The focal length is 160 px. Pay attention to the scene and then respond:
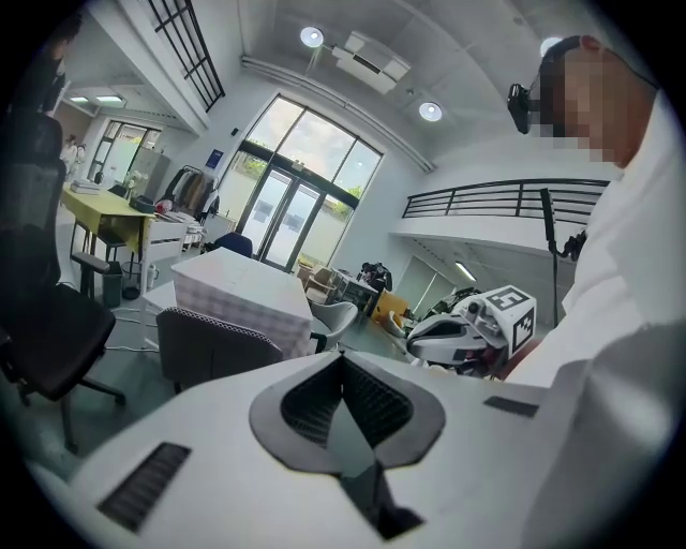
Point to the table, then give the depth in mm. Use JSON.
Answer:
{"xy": [241, 292], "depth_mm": 661}

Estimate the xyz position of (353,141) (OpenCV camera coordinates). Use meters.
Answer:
(0.304, -3.792, 3.838)

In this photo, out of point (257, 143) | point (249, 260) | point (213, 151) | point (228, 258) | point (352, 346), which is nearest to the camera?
point (228, 258)

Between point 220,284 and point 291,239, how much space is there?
3.71 metres

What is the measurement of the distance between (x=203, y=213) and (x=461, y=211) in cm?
551.2

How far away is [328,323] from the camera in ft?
4.32

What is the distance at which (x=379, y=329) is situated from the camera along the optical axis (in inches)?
137.77

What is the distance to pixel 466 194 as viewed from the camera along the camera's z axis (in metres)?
2.70

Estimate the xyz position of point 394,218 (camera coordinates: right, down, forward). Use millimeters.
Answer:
(1569, -1676, 4573)

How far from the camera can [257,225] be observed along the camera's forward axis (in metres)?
3.75

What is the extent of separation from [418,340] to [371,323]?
12.107 ft

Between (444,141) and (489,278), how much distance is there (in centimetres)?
443.2

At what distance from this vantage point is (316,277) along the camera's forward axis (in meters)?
3.65

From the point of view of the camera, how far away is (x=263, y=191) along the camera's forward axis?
3587 millimetres

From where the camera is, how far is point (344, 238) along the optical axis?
4299 mm

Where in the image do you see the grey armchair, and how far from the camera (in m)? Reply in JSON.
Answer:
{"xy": [209, 345], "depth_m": 0.336}

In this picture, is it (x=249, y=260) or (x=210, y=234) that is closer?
(x=249, y=260)

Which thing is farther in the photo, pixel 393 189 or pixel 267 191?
pixel 393 189

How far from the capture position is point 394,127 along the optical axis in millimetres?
3484
